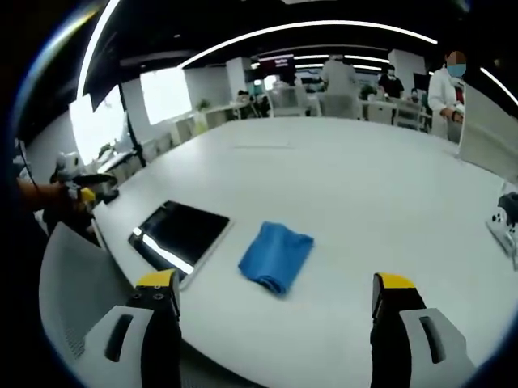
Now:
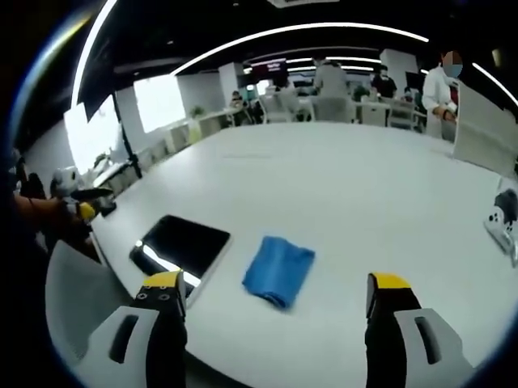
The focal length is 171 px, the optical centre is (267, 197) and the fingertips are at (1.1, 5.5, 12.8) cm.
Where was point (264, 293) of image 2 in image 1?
[260, 277]
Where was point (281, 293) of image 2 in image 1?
[277, 278]
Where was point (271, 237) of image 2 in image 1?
[270, 223]
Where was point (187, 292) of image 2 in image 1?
[182, 276]
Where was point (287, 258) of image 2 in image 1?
[285, 244]
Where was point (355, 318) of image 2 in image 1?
[358, 309]
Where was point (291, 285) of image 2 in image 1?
[289, 270]
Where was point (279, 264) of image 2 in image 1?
[277, 250]
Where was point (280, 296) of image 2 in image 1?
[276, 280]
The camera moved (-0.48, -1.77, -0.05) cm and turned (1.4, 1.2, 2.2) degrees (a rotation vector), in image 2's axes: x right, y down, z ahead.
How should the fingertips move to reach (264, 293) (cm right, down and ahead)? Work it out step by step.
In image 1: (260, 277)
Lens distortion: too large to triangulate
Depth ≈ 18.7 cm
Right of the camera ≈ -0.4 cm
Down from the camera ≈ 11.8 cm
Offset = (right, down, depth) − fingertips = (-0.4, 11.8, 18.7) − (1.1, 5.5, 12.8) = (-1.5, 6.3, 5.9) cm
Between the fingers? no
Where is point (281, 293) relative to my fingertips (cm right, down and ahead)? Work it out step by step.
In image 1: (277, 278)
Lens distortion: too large to triangulate
Depth ≈ 17.9 cm
Right of the camera ≈ 1.6 cm
Down from the camera ≈ 11.4 cm
Offset = (right, down, depth) − fingertips = (1.6, 11.4, 17.9) − (1.1, 5.5, 12.8) = (0.5, 5.9, 5.1) cm
Between the fingers? no
